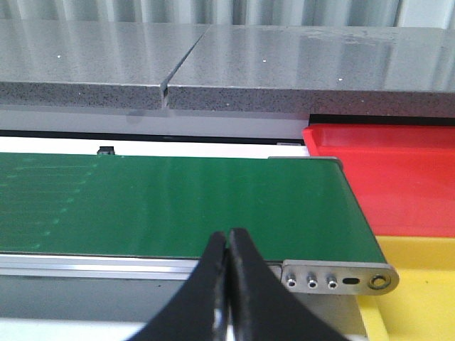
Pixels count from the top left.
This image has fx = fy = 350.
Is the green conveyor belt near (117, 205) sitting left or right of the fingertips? left
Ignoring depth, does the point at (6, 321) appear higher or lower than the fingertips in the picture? Lower
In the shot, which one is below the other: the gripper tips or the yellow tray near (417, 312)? The yellow tray near (417, 312)
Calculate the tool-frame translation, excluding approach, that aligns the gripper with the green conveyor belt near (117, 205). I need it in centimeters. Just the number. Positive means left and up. (9.8, -7.2)
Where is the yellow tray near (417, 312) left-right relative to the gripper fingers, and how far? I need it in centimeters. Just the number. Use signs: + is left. -15.4
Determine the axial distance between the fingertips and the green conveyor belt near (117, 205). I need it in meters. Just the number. 0.174
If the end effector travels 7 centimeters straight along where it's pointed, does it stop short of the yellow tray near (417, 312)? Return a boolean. True
